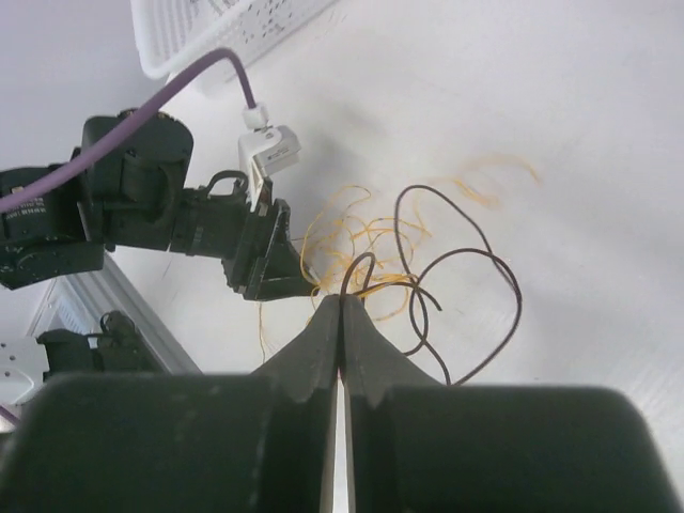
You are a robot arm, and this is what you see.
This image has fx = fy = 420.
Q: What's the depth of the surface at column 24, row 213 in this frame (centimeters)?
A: 27.7 cm
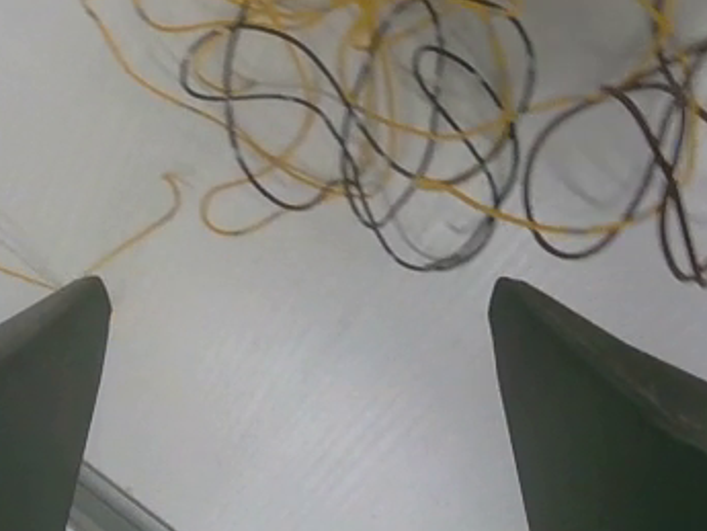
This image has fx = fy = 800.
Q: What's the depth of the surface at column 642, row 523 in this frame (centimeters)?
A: 8.8 cm
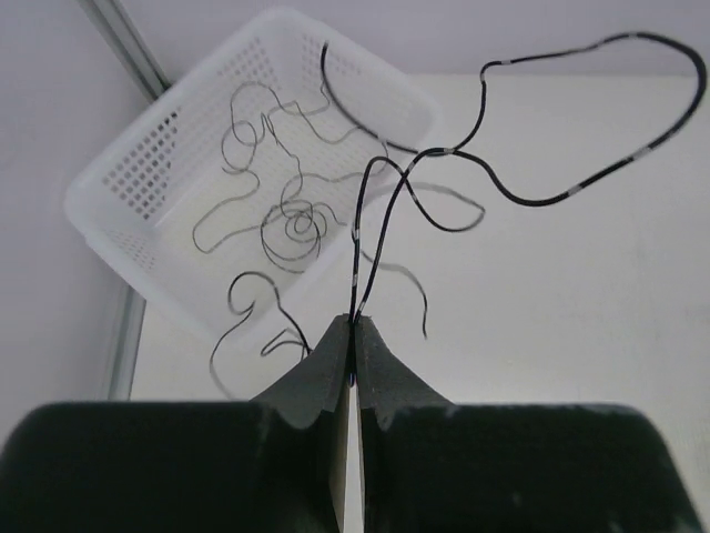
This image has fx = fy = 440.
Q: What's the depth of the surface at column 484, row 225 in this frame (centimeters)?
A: 52.6 cm
